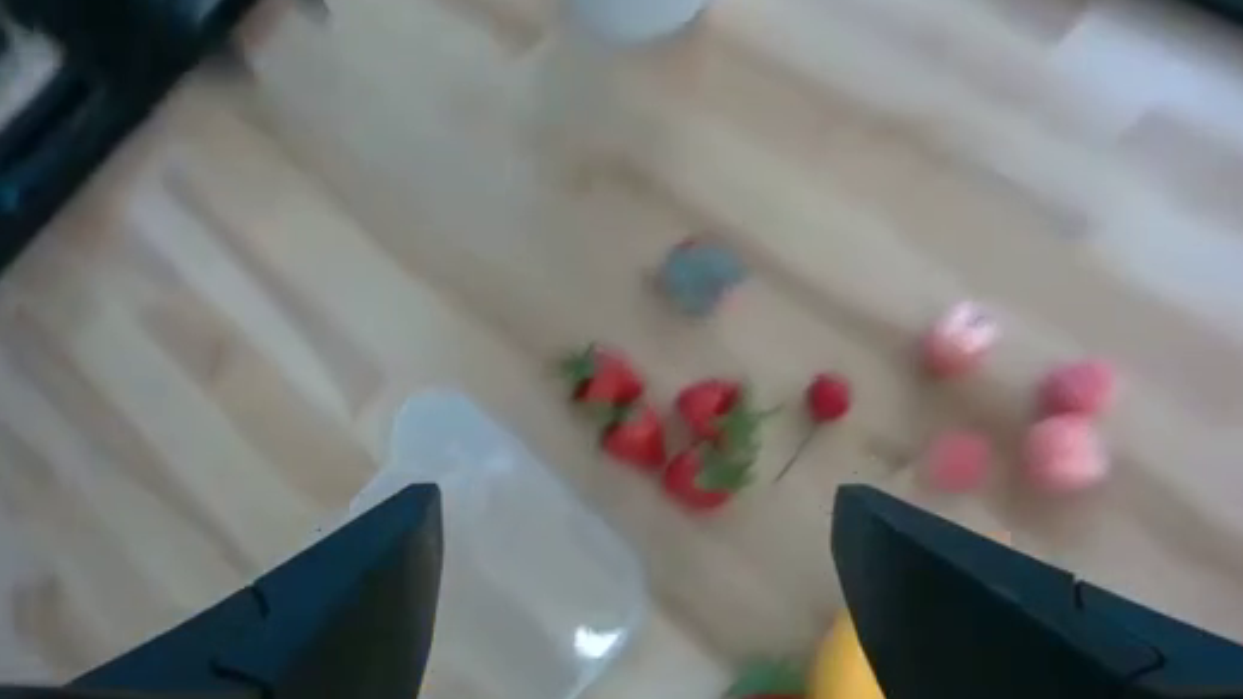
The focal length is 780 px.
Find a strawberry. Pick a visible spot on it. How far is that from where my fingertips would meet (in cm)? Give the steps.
Where the fingertips would meet: at (664, 519), depth: about 10.9 cm
Strawberry: at (633, 434), depth: about 37.1 cm
Ahead = object depth - fingertip depth = 37.1 - 10.9 = 26.2 cm
Right of the fingertips: about 1.1 cm
Down from the fingertips: about 0.5 cm
Total distance = sqrt(ahead^2 + right^2 + down^2) = sqrt(26.2^2 + 1.1^2 + 0.5^2) = 26.2 cm
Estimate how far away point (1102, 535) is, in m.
0.341
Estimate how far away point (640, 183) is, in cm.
43.9
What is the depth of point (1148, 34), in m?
0.397
